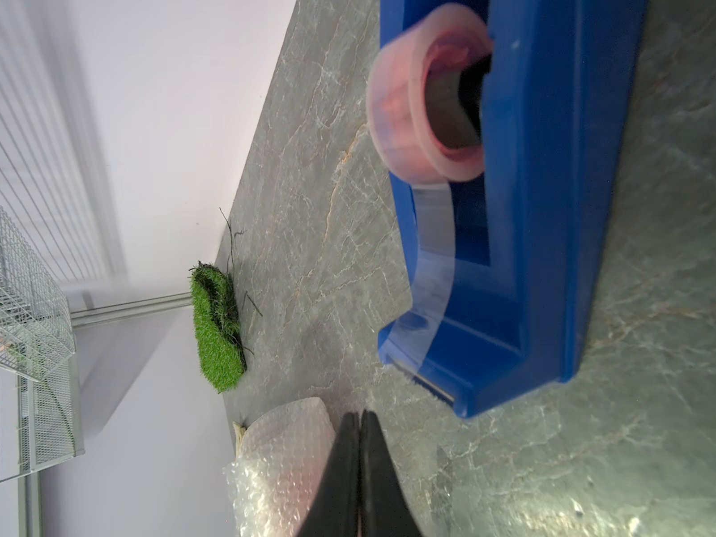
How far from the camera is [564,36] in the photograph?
0.072 metres

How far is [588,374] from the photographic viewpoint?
4.87 inches

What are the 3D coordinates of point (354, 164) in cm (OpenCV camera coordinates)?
(-0.2, -7.4, 22.8)

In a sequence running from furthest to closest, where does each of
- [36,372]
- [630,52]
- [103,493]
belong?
1. [103,493]
2. [36,372]
3. [630,52]

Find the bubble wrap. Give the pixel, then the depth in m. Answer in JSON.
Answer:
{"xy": [282, 456], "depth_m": 0.256}

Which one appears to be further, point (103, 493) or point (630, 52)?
point (103, 493)

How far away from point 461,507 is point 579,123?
20.2 centimetres

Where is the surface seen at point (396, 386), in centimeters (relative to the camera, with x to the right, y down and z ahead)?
(2.8, 8.0, 22.3)

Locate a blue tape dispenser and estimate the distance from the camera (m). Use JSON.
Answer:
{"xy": [528, 232], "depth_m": 0.085}

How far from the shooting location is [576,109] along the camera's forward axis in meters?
0.082

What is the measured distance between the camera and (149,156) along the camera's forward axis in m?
0.404

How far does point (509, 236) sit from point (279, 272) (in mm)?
325

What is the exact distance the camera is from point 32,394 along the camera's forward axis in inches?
22.75

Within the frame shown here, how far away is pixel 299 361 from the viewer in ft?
1.184

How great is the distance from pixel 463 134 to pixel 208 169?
465mm

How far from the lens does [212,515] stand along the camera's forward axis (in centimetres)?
76.4

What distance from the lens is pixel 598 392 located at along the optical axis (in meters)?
0.121

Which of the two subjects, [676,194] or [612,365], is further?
[612,365]

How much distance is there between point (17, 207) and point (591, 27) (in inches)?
24.84
